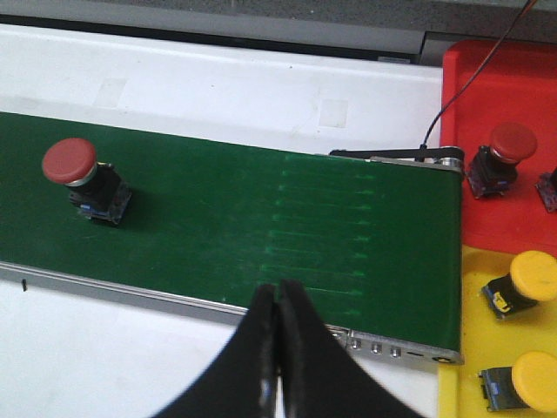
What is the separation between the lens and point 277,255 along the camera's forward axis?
337mm

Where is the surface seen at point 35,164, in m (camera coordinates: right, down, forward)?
(-0.222, -0.032, 0.399)

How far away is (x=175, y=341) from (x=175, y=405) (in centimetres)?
33.9

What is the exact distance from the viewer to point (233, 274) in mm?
332

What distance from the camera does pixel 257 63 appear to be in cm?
54.1

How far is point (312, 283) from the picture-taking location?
1.064 feet

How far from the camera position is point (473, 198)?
0.420 metres

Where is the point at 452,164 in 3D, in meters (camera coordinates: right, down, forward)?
(0.149, -0.029, 0.364)

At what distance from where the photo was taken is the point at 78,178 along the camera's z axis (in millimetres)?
307

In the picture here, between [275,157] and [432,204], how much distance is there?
13.7 centimetres

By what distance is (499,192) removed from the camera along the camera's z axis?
0.413m

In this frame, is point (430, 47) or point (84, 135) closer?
point (84, 135)

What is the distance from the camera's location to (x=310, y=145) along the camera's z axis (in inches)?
18.65

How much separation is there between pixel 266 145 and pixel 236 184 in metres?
0.119

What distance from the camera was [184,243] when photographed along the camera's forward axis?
0.348 m

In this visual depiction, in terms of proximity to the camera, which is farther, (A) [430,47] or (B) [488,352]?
(A) [430,47]

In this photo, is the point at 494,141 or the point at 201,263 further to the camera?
the point at 494,141

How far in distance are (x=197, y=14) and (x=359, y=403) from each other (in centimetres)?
54.4

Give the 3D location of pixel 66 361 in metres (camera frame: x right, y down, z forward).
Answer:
(-0.183, 0.142, 0.378)

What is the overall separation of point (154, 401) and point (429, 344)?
225 millimetres

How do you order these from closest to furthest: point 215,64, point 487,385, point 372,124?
point 487,385
point 372,124
point 215,64

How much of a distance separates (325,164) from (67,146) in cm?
20.3

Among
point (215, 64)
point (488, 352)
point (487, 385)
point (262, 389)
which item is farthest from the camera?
point (215, 64)
